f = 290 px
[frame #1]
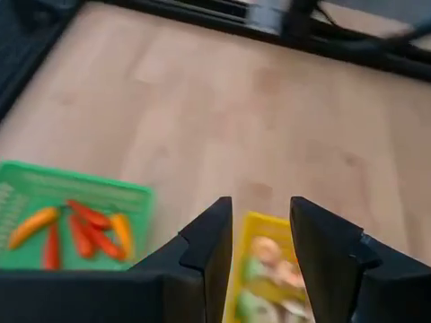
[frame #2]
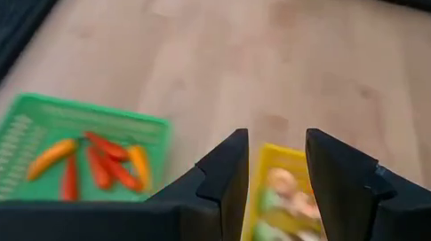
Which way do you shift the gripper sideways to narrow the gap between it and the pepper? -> left
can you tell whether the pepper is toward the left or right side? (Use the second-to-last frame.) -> left
